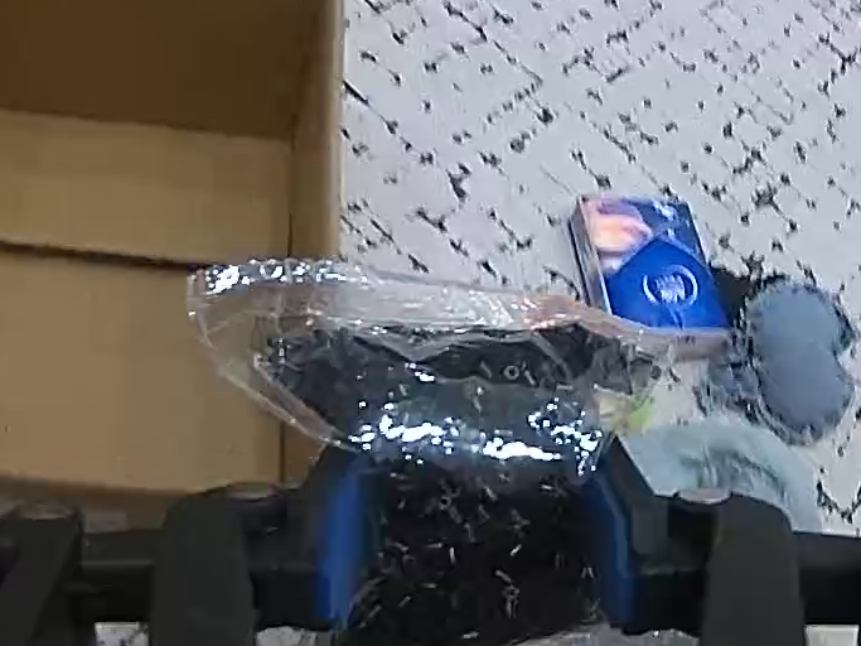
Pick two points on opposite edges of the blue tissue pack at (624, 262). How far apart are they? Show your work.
Physical span ≈ 5.4 cm
Edge pixels: (577, 262), (706, 262)
Span in pixels = 706 - 577 = 129 px
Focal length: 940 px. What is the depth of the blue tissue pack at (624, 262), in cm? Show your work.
Depth = focal length * physical span / span in pixels = 940 * 5.4 / 129 = 39.3 cm
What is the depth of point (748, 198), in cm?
45.0
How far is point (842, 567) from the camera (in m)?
0.090
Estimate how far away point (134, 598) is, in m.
0.086
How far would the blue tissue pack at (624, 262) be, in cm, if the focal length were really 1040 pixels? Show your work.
Depth = focal length * physical span / span in pixels = 1040 * 5.4 / 129 = 43.5 cm
